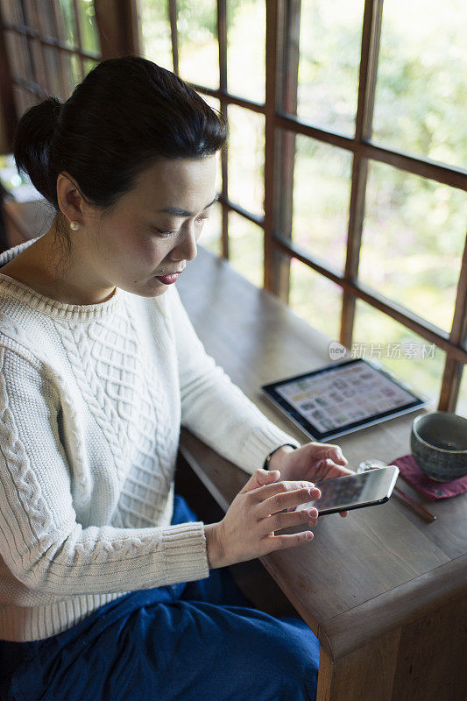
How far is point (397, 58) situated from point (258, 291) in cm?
73

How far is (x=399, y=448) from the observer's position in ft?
3.68

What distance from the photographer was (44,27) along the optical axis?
9.96ft

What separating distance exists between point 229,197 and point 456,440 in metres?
1.18

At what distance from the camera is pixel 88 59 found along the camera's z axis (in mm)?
2529

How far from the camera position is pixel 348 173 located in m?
1.40

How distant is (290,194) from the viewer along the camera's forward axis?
1.66 m

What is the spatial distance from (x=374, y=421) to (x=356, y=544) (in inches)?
12.7

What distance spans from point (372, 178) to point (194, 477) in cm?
79

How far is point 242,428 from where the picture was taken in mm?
1131

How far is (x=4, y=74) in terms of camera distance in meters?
3.84

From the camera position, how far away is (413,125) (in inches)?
50.3

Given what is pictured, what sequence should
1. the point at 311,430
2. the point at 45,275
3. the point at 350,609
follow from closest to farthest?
the point at 350,609
the point at 45,275
the point at 311,430

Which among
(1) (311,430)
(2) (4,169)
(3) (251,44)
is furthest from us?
(2) (4,169)

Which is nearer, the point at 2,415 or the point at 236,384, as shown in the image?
the point at 2,415

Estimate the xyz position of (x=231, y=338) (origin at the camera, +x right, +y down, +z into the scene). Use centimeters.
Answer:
(0, -3, 151)

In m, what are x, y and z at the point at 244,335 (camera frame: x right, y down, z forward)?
(0.03, -0.04, 1.53)

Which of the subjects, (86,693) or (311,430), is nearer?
(86,693)

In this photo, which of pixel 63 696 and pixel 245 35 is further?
pixel 245 35

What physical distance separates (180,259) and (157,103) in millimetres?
216

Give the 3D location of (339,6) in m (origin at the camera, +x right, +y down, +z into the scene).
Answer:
(0.23, -0.74, 1.29)

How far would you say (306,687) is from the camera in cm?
89

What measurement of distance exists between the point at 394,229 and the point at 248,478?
0.84 meters
